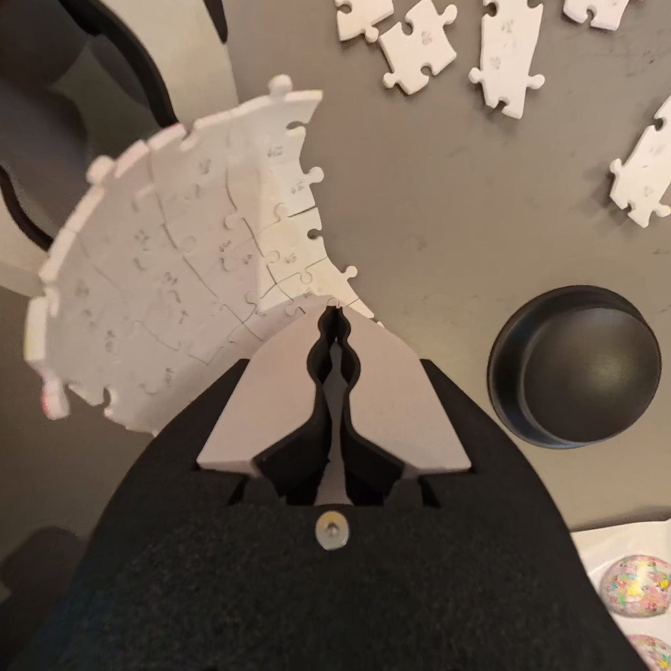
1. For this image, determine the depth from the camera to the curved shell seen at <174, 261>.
8.8 centimetres
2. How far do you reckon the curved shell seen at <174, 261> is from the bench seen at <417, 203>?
11.3 centimetres
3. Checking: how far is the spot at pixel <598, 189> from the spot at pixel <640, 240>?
3.6 centimetres
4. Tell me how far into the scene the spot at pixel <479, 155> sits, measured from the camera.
13.7 centimetres
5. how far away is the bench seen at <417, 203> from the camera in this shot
14.0 centimetres
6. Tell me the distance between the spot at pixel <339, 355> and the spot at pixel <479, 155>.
12.0 centimetres
